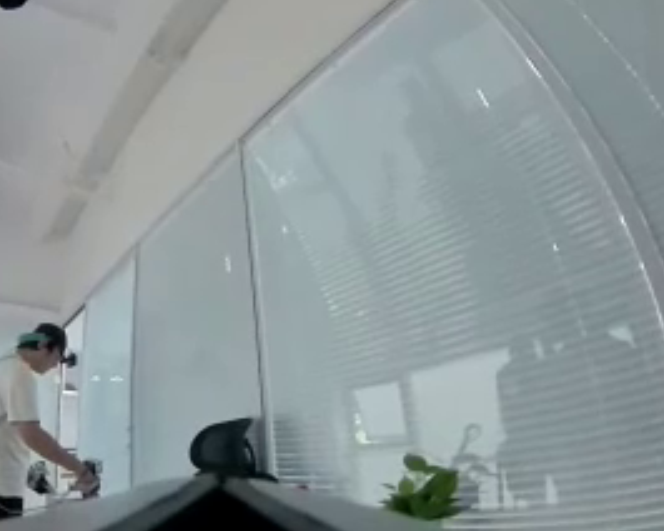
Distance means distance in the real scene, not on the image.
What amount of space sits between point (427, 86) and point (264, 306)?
88.4cm

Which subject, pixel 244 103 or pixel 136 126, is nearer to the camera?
pixel 244 103

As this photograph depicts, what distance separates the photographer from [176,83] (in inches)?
92.70

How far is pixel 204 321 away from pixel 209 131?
1024 mm

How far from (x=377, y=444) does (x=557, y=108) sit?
3.019ft

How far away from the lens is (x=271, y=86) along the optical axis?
1.585 m

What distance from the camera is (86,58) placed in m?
2.041

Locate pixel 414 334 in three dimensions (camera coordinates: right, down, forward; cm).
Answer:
(21.0, 16.9, 95.3)

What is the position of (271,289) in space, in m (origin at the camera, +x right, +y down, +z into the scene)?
(-0.210, 0.083, 1.321)

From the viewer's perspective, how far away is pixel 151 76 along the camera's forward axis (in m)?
2.368

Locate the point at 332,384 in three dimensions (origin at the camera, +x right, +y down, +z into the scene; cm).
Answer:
(0.7, 34.2, 107.0)

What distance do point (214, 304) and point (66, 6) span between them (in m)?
2.076

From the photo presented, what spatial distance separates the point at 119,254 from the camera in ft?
7.937

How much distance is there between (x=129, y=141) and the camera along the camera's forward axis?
110.01 inches

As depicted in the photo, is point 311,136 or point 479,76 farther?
point 311,136

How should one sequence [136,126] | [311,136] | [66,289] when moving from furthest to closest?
[66,289] > [136,126] > [311,136]

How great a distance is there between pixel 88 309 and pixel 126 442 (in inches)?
56.94

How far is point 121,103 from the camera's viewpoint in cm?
246.6

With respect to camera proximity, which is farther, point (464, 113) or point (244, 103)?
point (244, 103)

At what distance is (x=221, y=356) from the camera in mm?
1404

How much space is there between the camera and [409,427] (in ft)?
2.938

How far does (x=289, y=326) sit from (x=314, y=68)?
0.986 m

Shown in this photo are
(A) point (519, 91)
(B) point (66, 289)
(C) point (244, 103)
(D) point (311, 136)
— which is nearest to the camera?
(A) point (519, 91)
